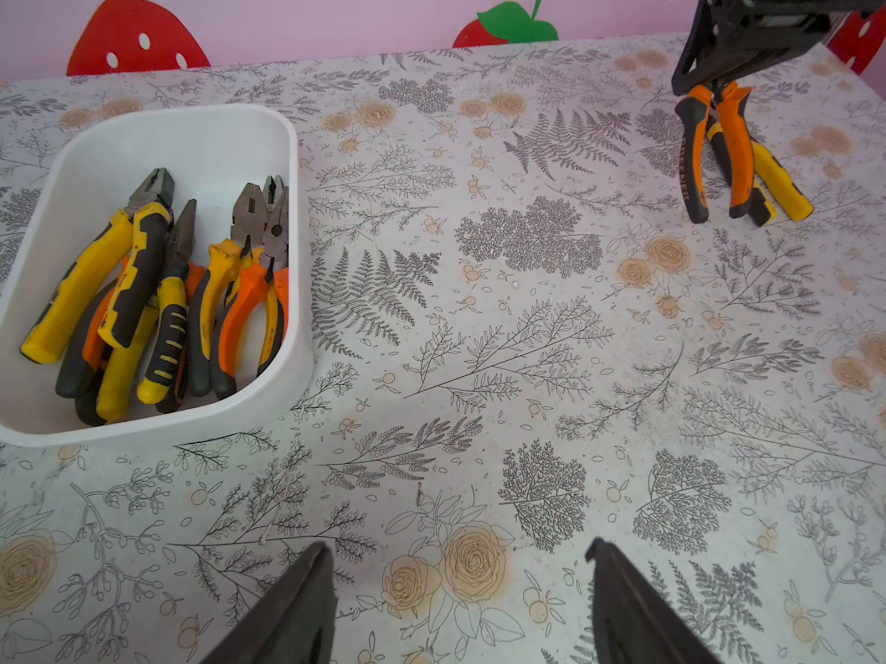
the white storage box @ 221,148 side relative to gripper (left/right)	left
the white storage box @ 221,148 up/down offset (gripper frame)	up: 8 centimeters
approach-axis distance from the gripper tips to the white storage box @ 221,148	29 centimeters
